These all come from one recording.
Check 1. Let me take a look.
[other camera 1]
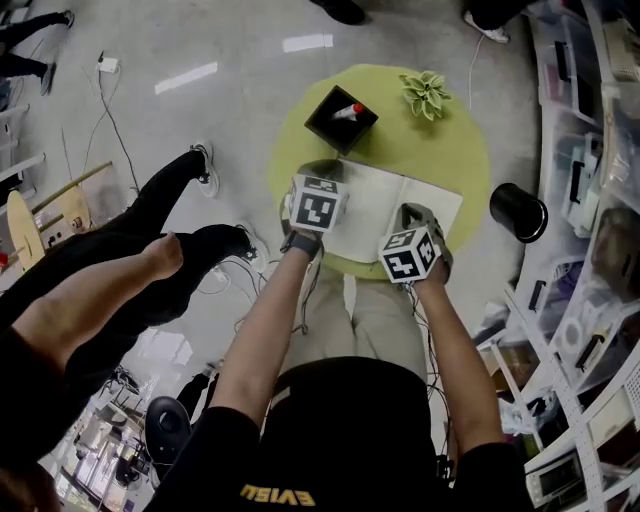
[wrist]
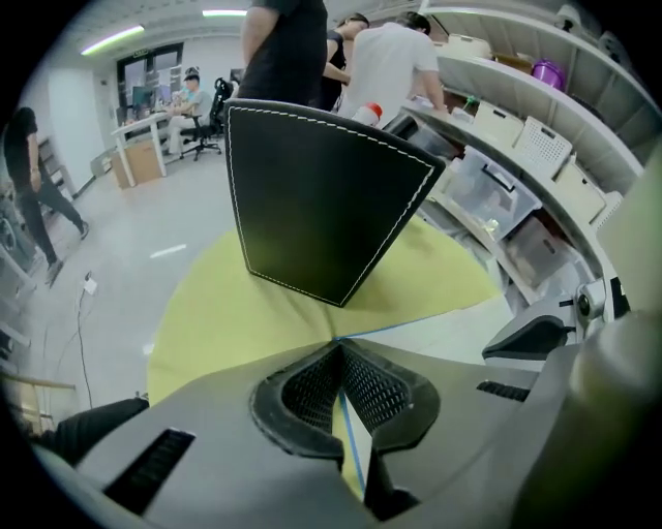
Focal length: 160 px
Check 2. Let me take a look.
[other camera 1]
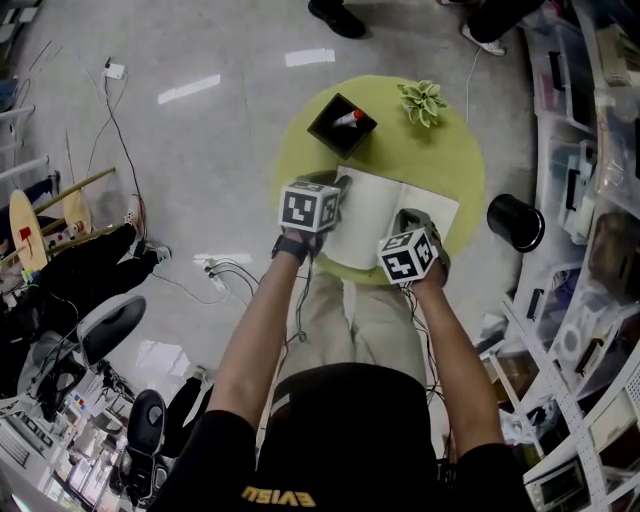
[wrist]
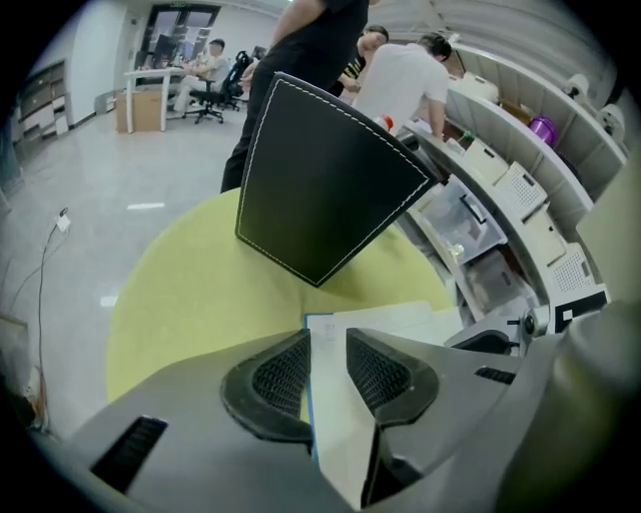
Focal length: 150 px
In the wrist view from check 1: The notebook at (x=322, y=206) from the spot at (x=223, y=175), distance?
About 211.0 cm, straight-line.
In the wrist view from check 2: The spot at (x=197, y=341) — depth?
Around 7.0 cm.
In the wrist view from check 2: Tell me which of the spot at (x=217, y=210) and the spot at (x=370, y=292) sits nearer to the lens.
The spot at (x=217, y=210) is closer to the camera.
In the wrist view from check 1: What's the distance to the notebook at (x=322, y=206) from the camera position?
6.7 cm or so.
